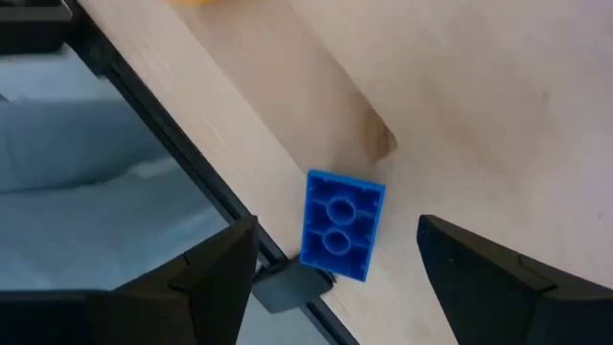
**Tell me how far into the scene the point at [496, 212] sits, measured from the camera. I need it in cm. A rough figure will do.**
approximately 13cm

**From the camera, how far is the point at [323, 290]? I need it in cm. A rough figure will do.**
approximately 17cm

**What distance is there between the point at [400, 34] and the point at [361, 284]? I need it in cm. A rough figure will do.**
approximately 12cm

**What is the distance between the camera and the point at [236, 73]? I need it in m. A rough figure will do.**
approximately 0.15m

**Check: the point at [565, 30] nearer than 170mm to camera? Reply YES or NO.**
YES

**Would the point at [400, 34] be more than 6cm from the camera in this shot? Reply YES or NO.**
YES

